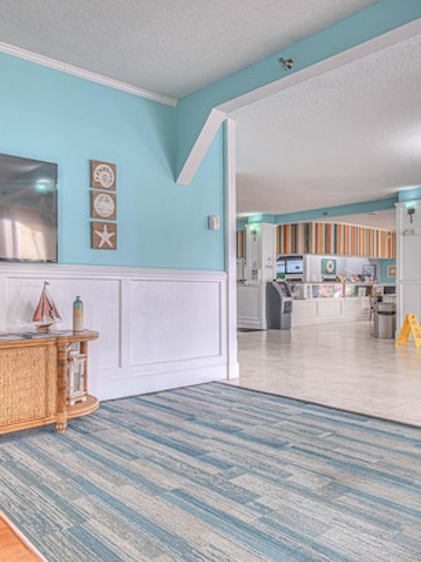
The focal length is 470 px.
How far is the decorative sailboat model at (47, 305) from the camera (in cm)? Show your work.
Opposite edges: (44, 281), (59, 323)
True size ~ 33.6 cm
Apparent size = sqrt((59 - 44)**2 + (323 - 281)**2) = 45 px
Depth = focal length * true size / apparent size = 470 * 33.6 / 45 = 350.9 cm
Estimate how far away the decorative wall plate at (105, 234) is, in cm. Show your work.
Opposite edges: (103, 221), (103, 250)
True size ~ 24.6 cm
Apparent size = 250 - 221 = 29 px
Depth = focal length * true size / apparent size = 470 * 24.6 / 29 = 398.7 cm
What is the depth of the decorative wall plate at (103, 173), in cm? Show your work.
Opposite edges: (103, 161), (103, 190)
True size ~ 25.0 cm
Apparent size = 190 - 161 = 29 px
Depth = focal length * true size / apparent size = 470 * 25.0 / 29 = 405.2 cm
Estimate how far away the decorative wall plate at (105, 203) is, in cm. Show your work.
Opposite edges: (103, 191), (103, 219)
True size ~ 25.0 cm
Apparent size = 219 - 191 = 28 px
Depth = focal length * true size / apparent size = 470 * 25.0 / 28 = 419.6 cm
